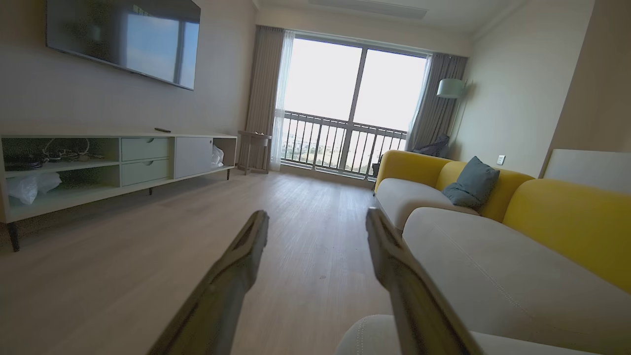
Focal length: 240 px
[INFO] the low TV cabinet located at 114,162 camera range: 4.1 feet
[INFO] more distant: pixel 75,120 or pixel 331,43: pixel 331,43
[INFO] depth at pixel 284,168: 11.8 feet
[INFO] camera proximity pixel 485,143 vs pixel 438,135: pixel 485,143
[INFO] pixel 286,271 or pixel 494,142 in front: pixel 286,271
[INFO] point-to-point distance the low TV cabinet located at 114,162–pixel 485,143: 9.5 feet
